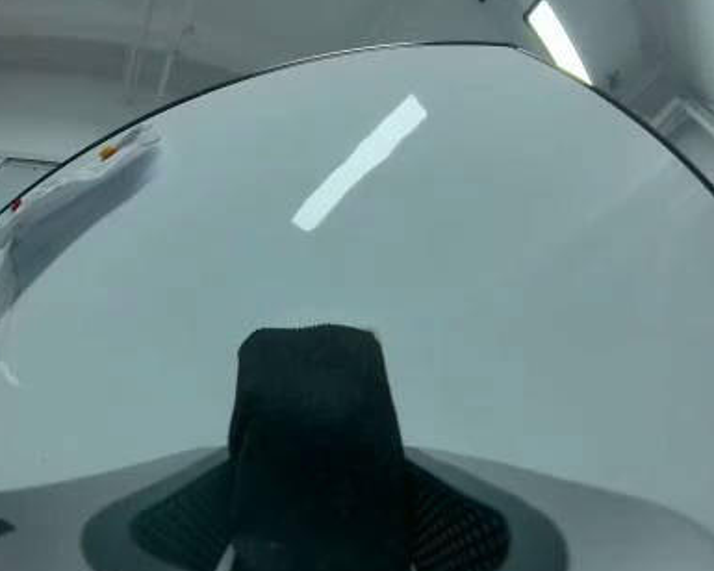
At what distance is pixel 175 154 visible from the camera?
0.903ft

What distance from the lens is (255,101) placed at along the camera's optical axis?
332mm

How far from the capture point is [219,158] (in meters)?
0.251

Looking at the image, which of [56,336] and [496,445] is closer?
[496,445]

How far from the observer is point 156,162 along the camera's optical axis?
0.896ft

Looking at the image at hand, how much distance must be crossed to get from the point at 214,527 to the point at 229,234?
0.173 meters

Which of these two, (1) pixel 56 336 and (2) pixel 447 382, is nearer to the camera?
(2) pixel 447 382

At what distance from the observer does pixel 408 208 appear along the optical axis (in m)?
0.185

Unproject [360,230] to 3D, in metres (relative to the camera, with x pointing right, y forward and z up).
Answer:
(0.003, 0.175, 0.034)

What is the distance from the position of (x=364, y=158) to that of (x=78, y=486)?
0.290 meters

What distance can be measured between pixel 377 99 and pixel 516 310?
0.896 feet

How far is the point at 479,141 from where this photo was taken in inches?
9.04

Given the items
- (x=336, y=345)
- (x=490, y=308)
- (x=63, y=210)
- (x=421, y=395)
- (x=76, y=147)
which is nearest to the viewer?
(x=336, y=345)

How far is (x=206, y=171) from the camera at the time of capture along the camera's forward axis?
0.785ft

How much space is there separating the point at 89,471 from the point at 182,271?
140 millimetres

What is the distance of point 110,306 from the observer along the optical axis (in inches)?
6.18

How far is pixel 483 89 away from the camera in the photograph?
11.87 inches

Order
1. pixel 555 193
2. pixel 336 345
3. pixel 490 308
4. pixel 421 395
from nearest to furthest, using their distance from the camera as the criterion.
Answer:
pixel 336 345 → pixel 421 395 → pixel 490 308 → pixel 555 193

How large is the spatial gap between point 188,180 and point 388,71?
30.6cm

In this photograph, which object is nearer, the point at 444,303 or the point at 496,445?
the point at 496,445

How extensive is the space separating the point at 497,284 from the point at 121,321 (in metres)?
0.236

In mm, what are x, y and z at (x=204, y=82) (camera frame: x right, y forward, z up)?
(-1027, 1624, 1499)

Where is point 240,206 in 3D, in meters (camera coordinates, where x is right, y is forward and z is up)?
(-0.088, 0.201, 0.062)
